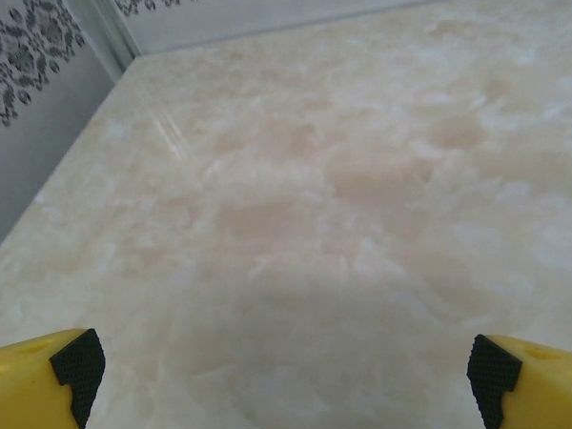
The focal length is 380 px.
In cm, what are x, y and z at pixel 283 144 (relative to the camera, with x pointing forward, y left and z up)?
(29.3, 0.2, 5.5)

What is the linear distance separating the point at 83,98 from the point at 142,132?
157 millimetres

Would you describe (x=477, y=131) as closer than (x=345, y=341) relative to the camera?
No

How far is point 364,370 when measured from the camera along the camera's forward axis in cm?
17.4

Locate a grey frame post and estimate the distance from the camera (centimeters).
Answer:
[99, 26], 46.6 centimeters

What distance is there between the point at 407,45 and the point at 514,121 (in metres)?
0.134

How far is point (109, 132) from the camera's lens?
0.372 m

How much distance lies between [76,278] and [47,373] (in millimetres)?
206

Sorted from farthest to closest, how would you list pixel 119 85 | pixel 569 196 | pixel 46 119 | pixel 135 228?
pixel 119 85 → pixel 46 119 → pixel 135 228 → pixel 569 196

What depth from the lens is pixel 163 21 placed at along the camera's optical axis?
0.475m

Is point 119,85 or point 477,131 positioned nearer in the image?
point 477,131

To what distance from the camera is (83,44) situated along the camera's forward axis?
45.9 centimetres

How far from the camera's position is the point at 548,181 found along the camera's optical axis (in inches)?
8.42

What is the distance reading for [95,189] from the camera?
317 mm

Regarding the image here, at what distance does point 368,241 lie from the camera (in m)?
0.219

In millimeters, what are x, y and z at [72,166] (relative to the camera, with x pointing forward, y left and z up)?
(349, 201, 45)

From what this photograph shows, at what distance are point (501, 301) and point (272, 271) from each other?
0.120 m

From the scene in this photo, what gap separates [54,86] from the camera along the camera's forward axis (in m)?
0.417
